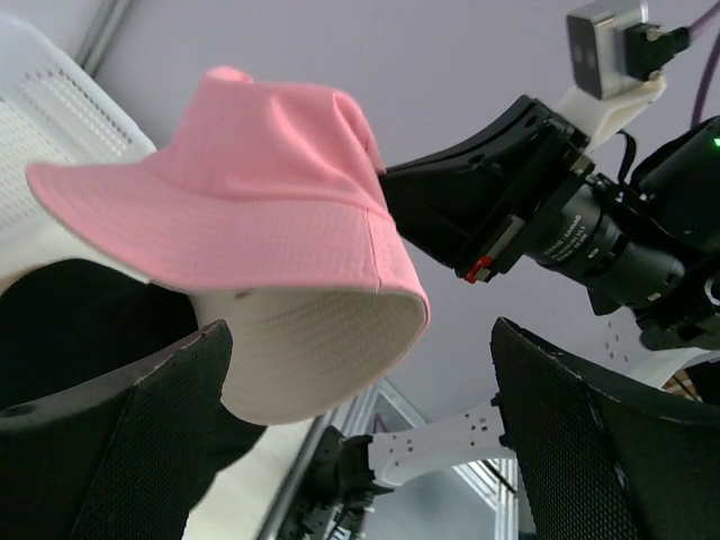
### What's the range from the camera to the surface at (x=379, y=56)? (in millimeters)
Approximately 666 mm.

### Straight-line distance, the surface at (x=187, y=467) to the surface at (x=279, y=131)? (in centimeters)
About 15.7 cm.

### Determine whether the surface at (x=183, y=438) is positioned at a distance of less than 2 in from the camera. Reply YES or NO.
NO.

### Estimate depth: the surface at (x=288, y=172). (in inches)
About 8.2 in from the camera.

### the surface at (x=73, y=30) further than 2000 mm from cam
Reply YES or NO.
NO.

